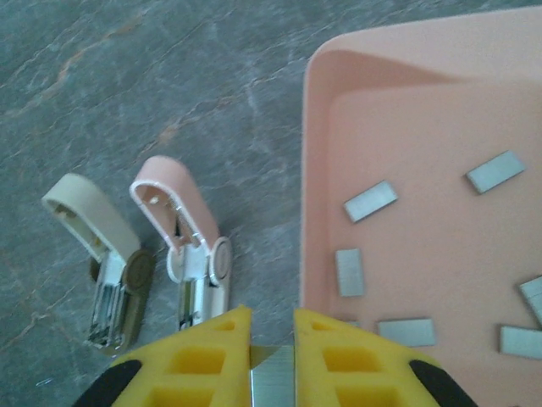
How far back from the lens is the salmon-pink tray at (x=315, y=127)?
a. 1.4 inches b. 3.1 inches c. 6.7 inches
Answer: c
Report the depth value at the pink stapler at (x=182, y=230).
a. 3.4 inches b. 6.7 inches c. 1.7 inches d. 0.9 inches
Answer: b
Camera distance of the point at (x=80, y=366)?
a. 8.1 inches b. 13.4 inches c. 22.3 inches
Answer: a
